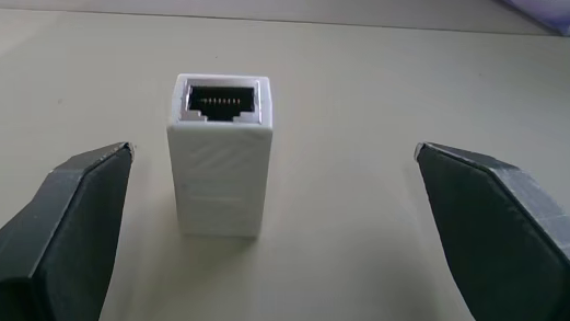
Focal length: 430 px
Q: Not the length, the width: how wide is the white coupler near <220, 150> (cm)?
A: 2.1
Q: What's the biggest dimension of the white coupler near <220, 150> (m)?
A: 0.039
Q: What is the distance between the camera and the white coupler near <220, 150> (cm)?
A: 8.9
